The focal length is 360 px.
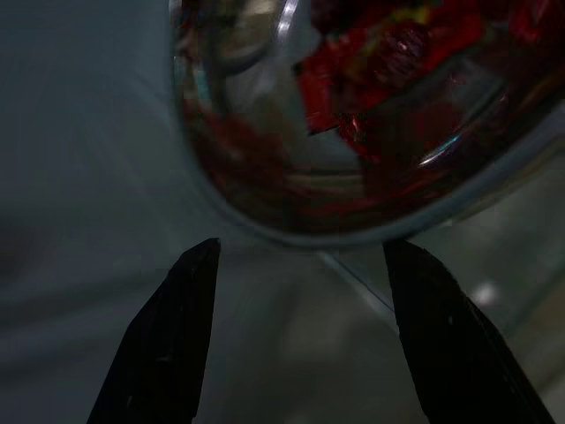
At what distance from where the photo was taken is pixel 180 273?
0.088 m

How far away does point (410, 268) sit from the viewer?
0.092 meters

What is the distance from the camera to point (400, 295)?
9.6cm

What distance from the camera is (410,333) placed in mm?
89

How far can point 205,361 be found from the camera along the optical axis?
92 mm

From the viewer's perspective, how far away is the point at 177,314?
76mm

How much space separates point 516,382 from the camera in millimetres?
63

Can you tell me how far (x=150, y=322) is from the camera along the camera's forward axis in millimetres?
74

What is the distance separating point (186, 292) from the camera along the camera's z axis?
8.2 centimetres
